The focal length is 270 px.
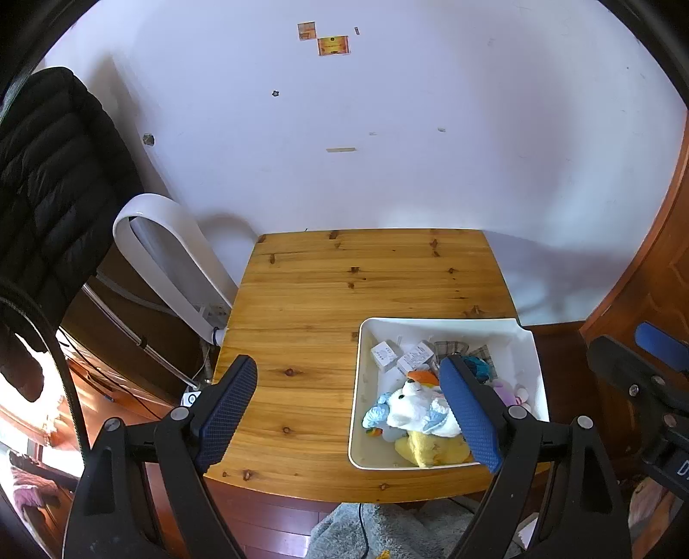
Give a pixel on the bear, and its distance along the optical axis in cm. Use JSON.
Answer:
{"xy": [413, 408], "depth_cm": 30.0}

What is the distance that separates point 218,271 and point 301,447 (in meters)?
0.35

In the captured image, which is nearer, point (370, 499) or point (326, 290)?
point (370, 499)

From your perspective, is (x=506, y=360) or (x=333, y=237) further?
(x=333, y=237)

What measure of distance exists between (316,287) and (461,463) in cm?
43.7

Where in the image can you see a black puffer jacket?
(47, 181)

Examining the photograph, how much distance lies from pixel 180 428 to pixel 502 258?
0.81 meters

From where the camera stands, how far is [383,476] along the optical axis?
12.97 inches

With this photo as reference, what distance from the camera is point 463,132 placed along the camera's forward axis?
0.44 meters

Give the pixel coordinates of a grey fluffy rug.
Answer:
(379,529)

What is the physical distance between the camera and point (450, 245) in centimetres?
61.0

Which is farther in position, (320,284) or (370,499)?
(320,284)

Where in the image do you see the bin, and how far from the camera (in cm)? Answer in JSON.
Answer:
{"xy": [366, 331], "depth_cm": 42.6}

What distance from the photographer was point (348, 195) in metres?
0.58

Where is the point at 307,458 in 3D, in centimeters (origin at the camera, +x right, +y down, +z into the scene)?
(-5.6, 26.5, 35.3)

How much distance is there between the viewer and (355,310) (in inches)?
20.62

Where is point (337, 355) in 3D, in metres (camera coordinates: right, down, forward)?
(-0.009, 0.119, 0.468)

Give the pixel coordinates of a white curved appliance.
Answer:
(163,257)

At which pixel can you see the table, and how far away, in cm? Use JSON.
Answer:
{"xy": [327, 293], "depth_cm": 55.5}

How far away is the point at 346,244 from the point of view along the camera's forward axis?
642 millimetres

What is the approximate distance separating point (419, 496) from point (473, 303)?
15.07 inches

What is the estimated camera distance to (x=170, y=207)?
33.7 centimetres

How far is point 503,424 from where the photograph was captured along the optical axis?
0.07m
